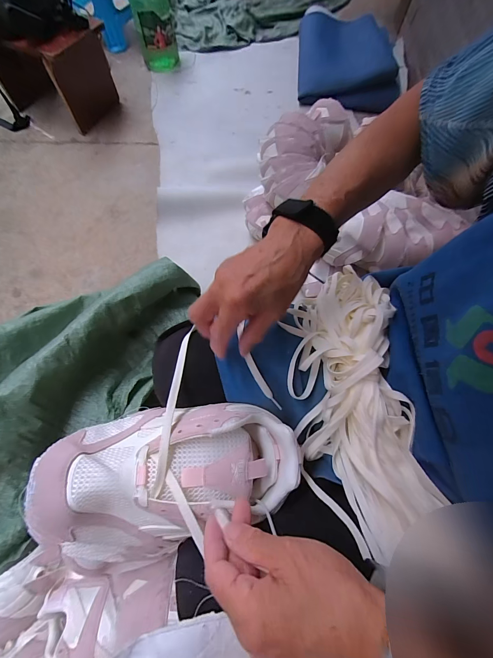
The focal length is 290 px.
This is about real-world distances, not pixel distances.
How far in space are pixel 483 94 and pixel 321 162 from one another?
1.805 ft

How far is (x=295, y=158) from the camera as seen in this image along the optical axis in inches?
27.96

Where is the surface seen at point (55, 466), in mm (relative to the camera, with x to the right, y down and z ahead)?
(-164, 118, 253)

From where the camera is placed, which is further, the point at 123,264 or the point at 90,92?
the point at 90,92

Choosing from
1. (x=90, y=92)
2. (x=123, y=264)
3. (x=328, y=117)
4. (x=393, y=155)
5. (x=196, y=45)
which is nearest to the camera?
(x=393, y=155)

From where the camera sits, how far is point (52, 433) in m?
0.565

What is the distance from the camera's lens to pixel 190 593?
0.255 metres

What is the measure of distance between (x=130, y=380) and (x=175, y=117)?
115.2 centimetres

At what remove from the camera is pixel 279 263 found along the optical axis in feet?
0.815

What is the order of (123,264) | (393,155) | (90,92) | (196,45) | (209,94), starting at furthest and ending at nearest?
(196,45)
(209,94)
(90,92)
(123,264)
(393,155)

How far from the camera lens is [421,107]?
0.268 m

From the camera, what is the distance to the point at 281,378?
1.096 feet

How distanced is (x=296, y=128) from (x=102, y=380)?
2.455 feet

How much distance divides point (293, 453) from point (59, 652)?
1.443 ft

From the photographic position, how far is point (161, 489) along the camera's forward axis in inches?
10.15

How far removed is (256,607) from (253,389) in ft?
0.609

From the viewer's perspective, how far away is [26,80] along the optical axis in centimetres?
120.3

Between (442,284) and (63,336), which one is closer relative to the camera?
(442,284)

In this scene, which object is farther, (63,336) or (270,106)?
(270,106)

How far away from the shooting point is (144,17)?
1287mm

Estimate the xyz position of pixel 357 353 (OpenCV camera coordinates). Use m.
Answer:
(0.119, 0.026, 0.315)

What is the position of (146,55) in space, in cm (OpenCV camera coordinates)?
(-47.6, -130.0, 139.8)

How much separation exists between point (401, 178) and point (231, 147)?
1.056 meters
